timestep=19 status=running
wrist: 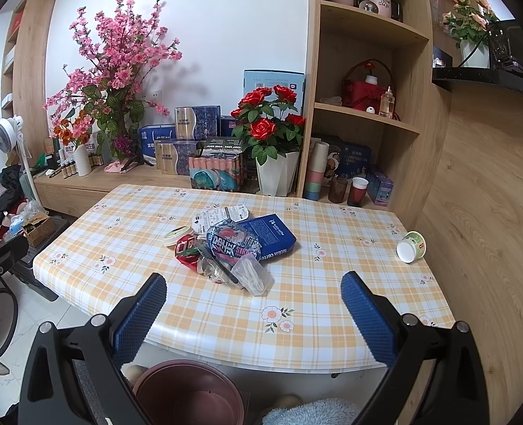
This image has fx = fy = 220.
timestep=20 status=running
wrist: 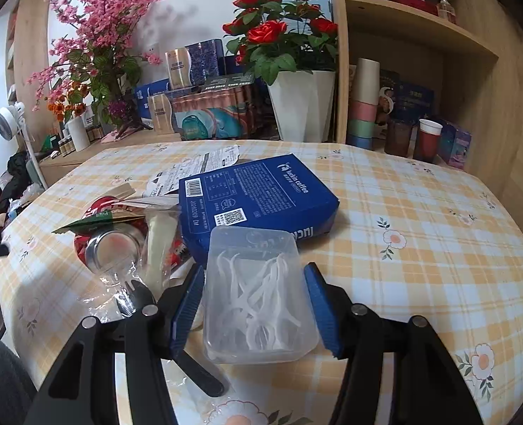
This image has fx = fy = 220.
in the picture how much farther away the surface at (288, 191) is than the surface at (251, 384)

Around 0.108 metres

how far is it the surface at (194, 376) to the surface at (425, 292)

Around 0.207 metres

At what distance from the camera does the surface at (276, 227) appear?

Around 0.187 metres

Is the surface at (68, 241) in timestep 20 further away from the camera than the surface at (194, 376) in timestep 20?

Yes

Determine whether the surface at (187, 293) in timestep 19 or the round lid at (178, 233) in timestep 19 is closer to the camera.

The surface at (187, 293) in timestep 19

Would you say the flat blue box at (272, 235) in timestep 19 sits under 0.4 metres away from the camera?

No

